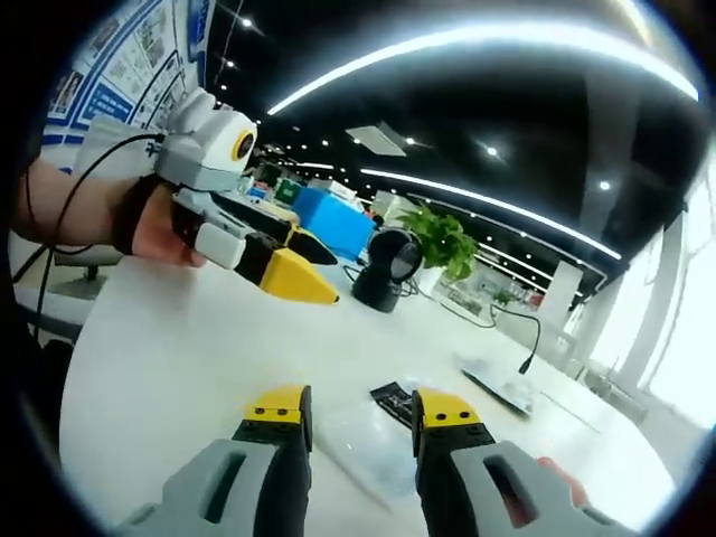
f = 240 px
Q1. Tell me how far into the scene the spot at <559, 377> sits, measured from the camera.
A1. 21.4in

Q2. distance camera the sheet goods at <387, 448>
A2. 4.6in

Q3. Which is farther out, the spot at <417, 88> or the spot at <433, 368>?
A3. the spot at <417, 88>

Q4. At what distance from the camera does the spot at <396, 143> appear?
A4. 143.6in

